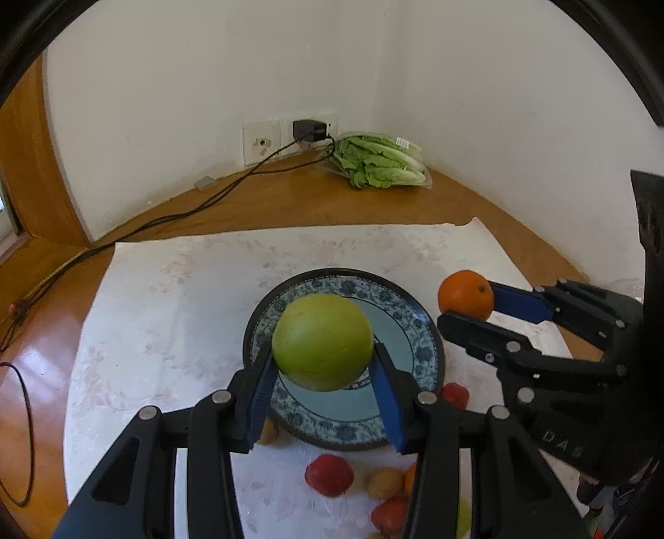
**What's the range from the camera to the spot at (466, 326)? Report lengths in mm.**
111 millimeters

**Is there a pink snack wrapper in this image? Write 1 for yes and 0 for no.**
0

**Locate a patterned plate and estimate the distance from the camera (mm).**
(419, 332), 228 millimeters

